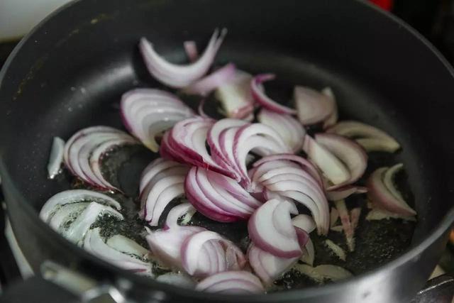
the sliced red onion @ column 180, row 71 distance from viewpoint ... 26.6 inches
